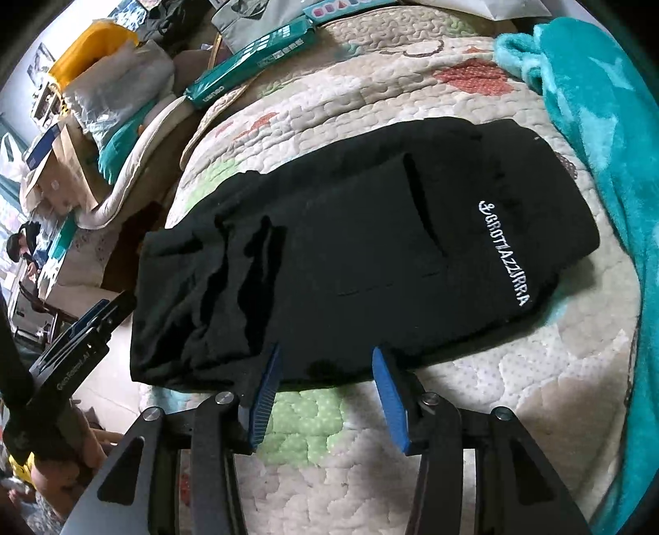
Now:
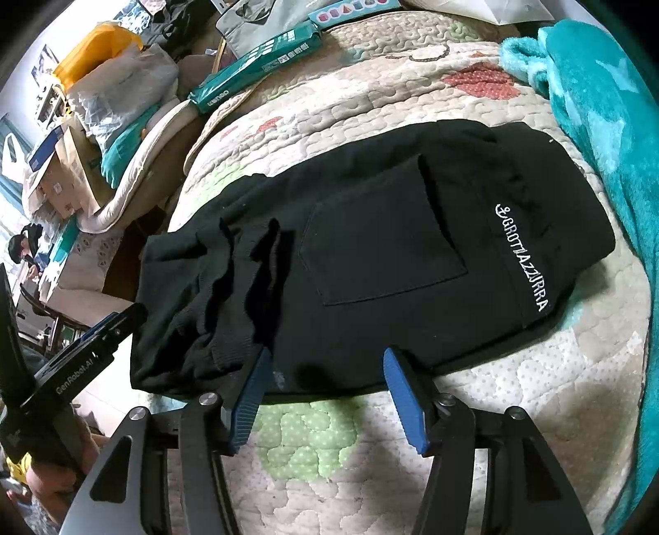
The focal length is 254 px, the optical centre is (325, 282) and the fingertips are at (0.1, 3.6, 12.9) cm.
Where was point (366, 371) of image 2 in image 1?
[354, 361]
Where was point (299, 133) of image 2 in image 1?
[292, 129]
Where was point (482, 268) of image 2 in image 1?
[465, 263]
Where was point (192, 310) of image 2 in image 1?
[189, 304]
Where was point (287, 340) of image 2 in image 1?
[279, 331]
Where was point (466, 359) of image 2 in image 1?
[449, 351]
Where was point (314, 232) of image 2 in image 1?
[305, 228]
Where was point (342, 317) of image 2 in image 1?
[329, 310]
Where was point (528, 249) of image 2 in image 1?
[511, 245]
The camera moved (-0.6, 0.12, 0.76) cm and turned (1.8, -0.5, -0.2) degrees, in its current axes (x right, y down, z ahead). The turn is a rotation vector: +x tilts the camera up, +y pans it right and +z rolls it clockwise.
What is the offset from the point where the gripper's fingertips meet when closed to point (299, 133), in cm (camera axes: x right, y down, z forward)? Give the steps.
In image 1: (292, 129)
Lens distortion: too large to triangulate
Estimated depth ≈ 26.9 cm
Right of the camera ≈ -3.2 cm
Down from the camera ≈ -18.3 cm
From the fingertips = (right, down, depth) − fingertips = (-3.2, -18.3, 26.9) − (0.1, 3.6, 12.9) = (-3.3, -21.9, 14.0) cm
Would closing now pinch that exact spot? no
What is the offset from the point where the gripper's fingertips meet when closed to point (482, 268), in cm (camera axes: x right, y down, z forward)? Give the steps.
In image 1: (465, 263)
Lens distortion: too large to triangulate
Estimated depth ≈ 11.3 cm
Right of the camera ≈ 8.1 cm
Down from the camera ≈ -0.7 cm
From the fingertips = (right, down, depth) − fingertips = (8.1, -0.7, 11.3) − (0.1, 3.6, 12.9) = (8.0, -4.3, -1.6) cm
Would closing now pinch that exact spot? no
